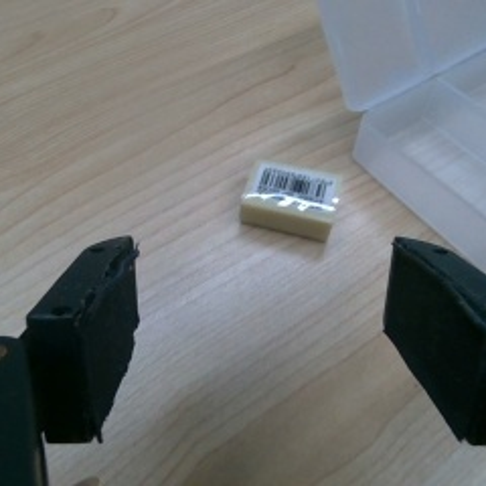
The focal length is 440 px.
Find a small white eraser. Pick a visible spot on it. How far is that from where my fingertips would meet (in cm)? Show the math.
Where the fingertips would meet: pixel (256, 272), depth ≈ 11.4 cm
Small white eraser: pixel (288, 201), depth ≈ 15.0 cm
Forward = object depth - fingertip depth = 15.0 - 11.4 = 3.6 cm
Right of the fingertips ≈ 1.4 cm
Down from the fingertips ≈ -2.2 cm
Straight-line distance = √(forward² + right² + down²) = √(3.6² + 1.4² + (-2.2)²) = 4.4 cm
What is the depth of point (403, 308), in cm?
9.1
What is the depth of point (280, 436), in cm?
12.1
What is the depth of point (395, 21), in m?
0.162
